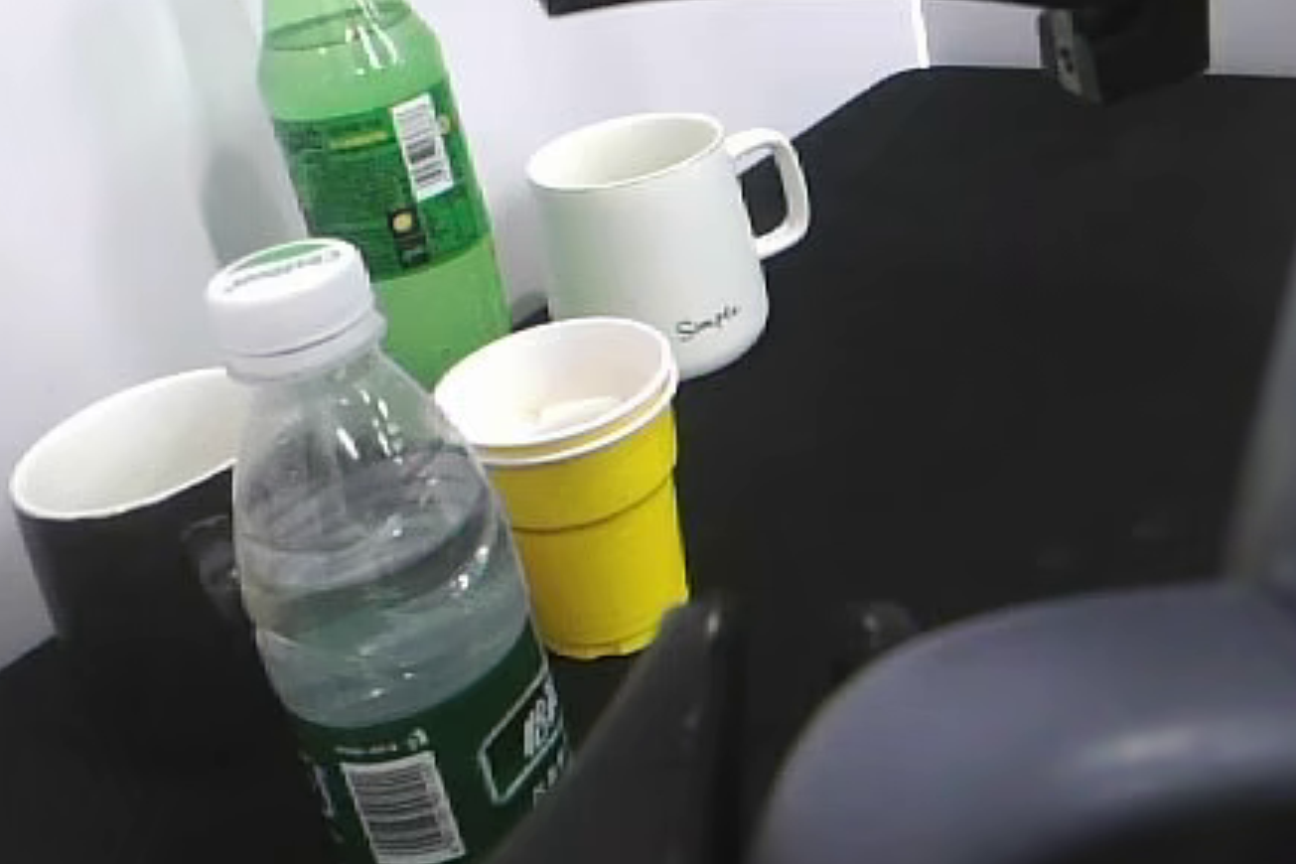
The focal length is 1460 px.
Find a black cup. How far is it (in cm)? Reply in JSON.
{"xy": [192, 704], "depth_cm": 41.7}
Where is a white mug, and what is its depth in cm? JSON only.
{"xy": [642, 204], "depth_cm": 57.8}
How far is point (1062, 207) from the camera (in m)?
0.677
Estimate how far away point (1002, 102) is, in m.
0.823
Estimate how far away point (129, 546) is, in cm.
40.4
